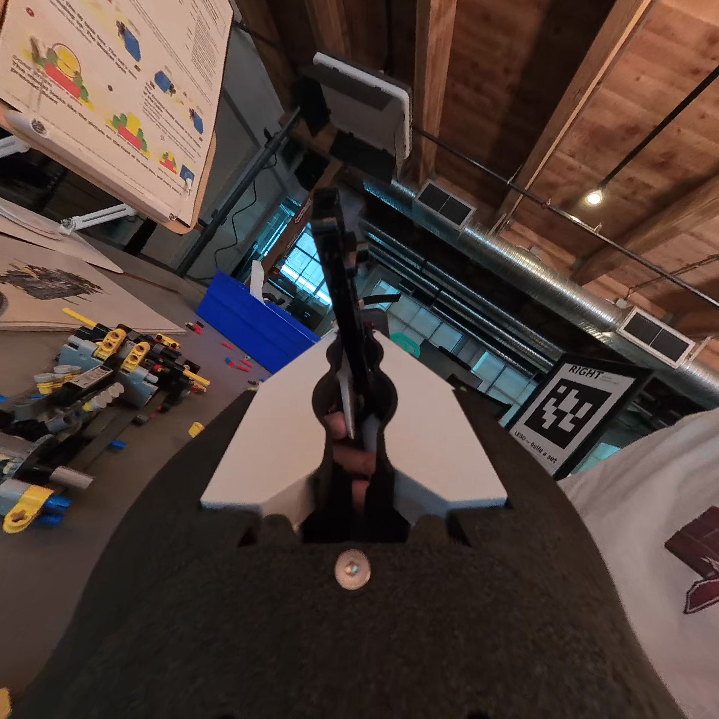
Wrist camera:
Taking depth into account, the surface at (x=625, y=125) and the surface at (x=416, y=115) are 1.8 m apart.
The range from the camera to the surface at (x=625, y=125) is 2.3 m.
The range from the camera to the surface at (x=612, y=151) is 2.6 m.
